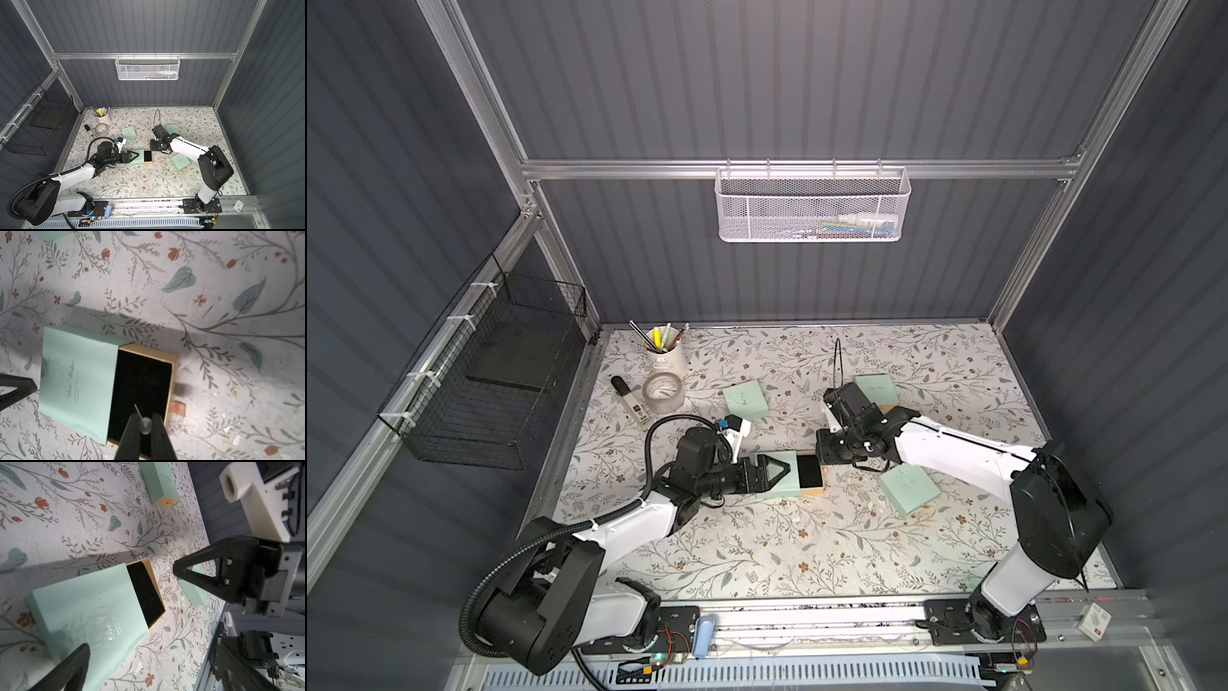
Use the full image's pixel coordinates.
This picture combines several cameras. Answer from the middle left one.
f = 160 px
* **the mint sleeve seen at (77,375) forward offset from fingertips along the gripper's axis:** 0.059m
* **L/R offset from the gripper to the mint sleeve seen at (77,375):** left: 0.070m
